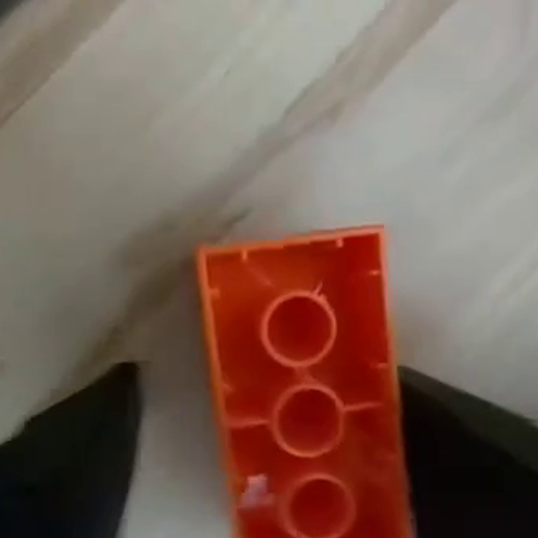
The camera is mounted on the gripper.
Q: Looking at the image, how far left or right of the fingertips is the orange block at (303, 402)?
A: 0.4 centimeters to the right
